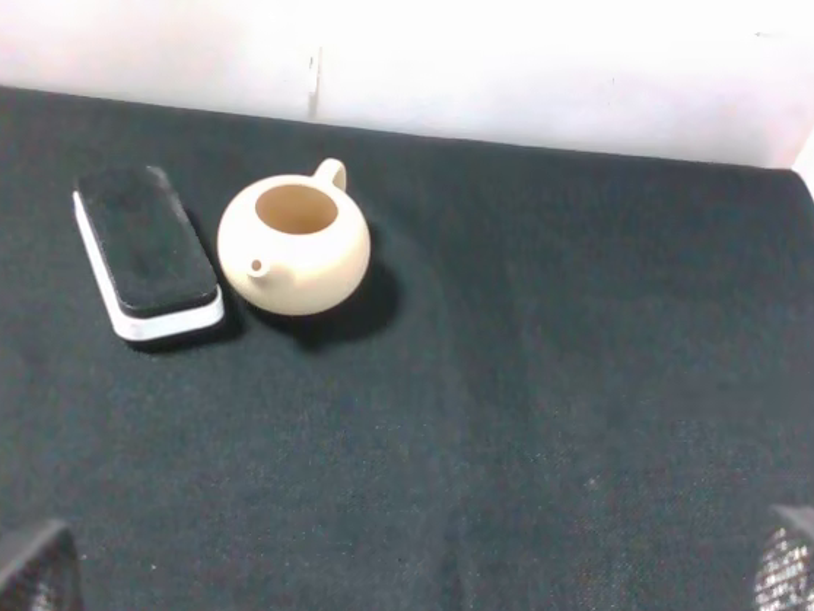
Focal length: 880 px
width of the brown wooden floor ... Not in view.
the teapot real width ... 3.4 inches.
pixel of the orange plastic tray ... Not in the image.
